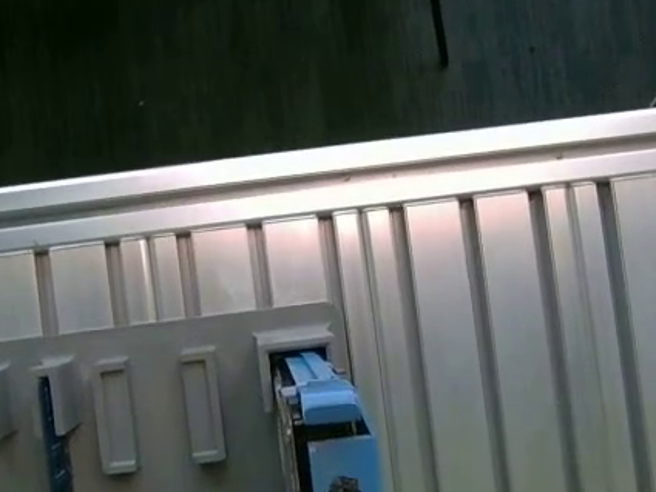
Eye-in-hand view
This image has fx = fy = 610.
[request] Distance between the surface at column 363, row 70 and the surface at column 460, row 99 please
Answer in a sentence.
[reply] Taking depth into account, the surface at column 363, row 70 and the surface at column 460, row 99 are 19.9cm apart.
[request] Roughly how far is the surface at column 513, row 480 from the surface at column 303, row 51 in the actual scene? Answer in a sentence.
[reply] In the real scene, the surface at column 513, row 480 and the surface at column 303, row 51 are separated by 99.9cm, point to point.
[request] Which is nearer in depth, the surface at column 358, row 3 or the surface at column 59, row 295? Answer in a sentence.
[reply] Between the surface at column 358, row 3 and the surface at column 59, row 295, the lens is nearest to the surface at column 59, row 295.
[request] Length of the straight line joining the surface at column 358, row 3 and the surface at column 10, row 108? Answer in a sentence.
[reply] Measured point to point, the surface at column 358, row 3 and the surface at column 10, row 108 are 70.4cm apart.
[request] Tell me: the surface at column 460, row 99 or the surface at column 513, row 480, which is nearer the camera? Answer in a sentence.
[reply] For the surface at column 460, row 99 versus the surface at column 513, row 480, closer to the camera is the surface at column 513, row 480.
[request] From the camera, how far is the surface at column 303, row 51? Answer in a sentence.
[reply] Judging by eye, the surface at column 303, row 51 is 119.2cm from the camera.
